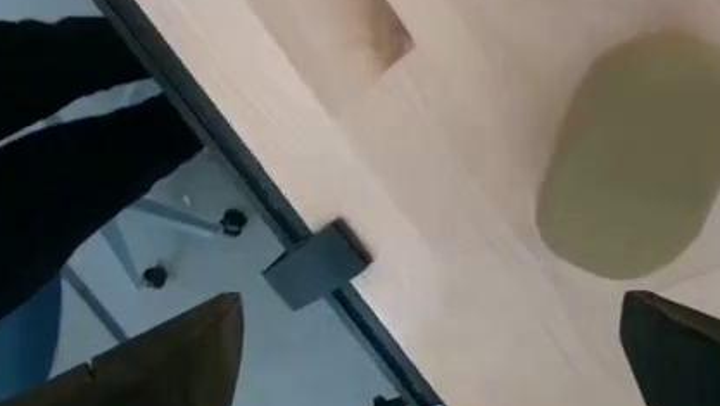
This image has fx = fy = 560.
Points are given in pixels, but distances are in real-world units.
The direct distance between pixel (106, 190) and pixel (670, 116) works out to 68 cm.
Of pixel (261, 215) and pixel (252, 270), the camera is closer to pixel (261, 215).
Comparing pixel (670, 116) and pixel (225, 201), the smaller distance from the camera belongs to pixel (670, 116).
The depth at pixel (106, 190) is 70 cm.
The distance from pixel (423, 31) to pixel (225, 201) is 106 cm.
